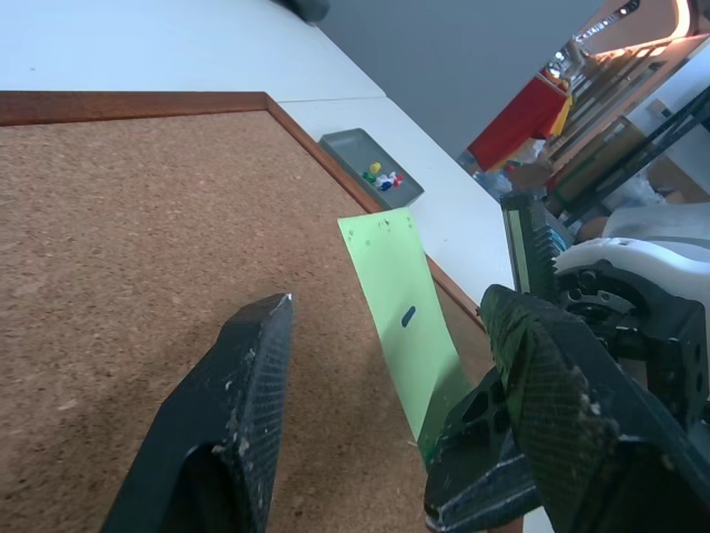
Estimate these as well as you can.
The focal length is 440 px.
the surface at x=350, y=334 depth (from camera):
22 centimeters
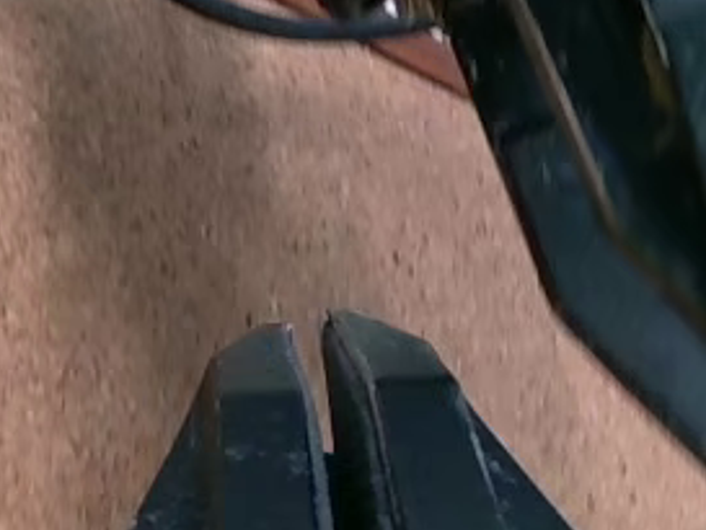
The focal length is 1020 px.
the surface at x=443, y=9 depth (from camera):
13 centimeters
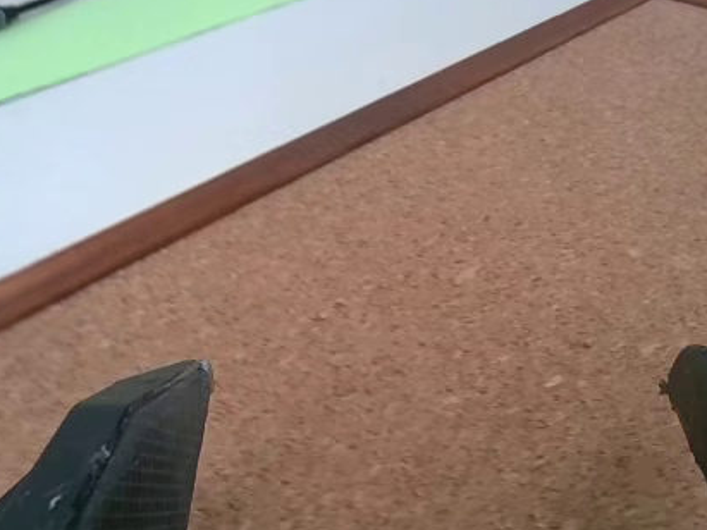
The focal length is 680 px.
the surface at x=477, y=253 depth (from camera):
19 centimeters
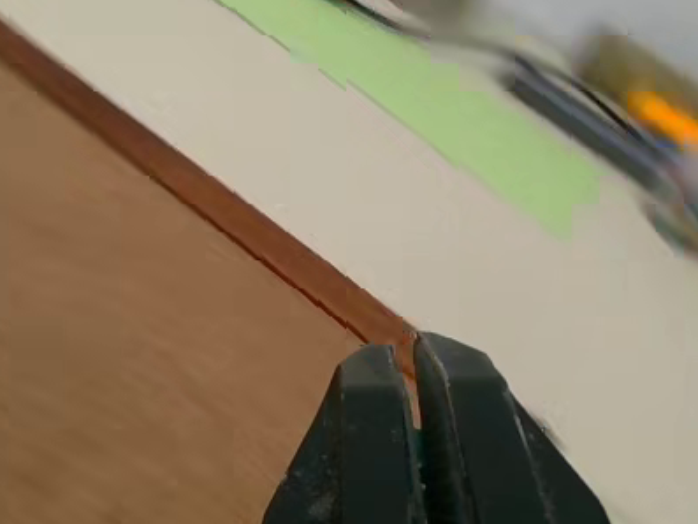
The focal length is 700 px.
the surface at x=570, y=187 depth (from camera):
41 centimeters
